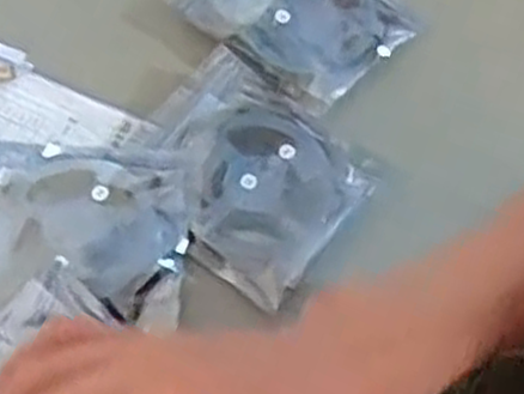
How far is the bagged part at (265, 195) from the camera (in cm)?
59.4
